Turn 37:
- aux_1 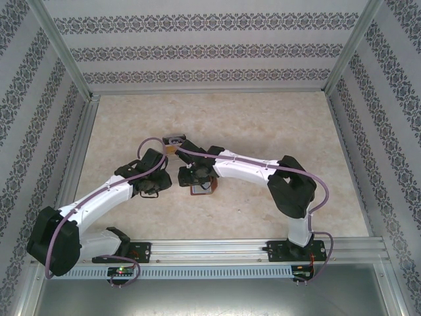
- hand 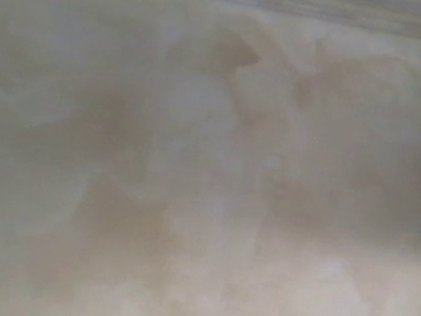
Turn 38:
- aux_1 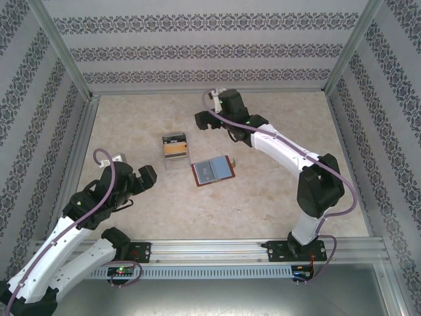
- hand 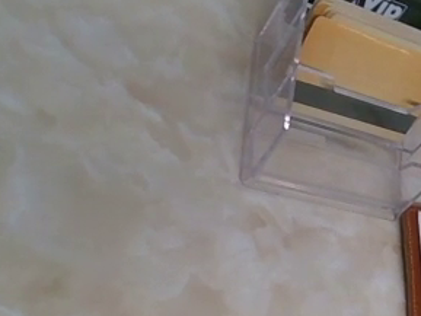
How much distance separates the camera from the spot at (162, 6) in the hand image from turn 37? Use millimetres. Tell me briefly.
Maybe 147 millimetres.
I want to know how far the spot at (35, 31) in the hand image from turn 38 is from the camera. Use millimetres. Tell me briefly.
Roughly 304 millimetres from the viewpoint.
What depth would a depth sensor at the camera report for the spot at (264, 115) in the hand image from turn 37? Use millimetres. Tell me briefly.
154 millimetres.
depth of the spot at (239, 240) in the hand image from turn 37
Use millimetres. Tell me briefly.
It's 154 millimetres away.
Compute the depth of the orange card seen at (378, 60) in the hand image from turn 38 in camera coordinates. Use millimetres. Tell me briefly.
303 millimetres, roughly.
